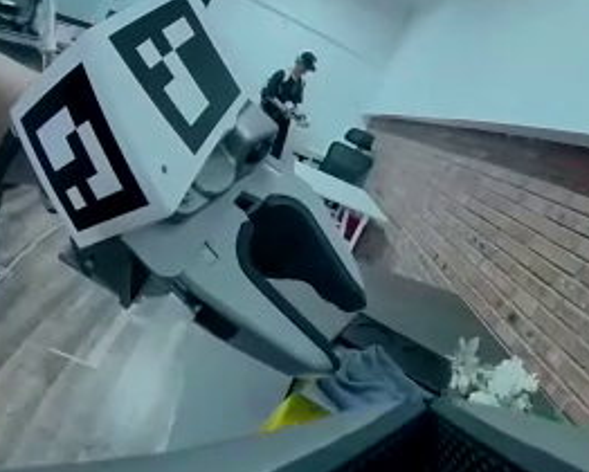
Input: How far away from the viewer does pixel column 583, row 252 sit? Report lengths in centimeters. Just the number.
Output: 68.1
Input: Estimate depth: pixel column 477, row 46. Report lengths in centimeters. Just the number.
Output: 153.5
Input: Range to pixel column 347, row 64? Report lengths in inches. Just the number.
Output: 160.7
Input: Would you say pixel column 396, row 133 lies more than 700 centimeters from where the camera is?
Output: No
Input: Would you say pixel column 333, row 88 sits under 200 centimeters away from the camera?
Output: No
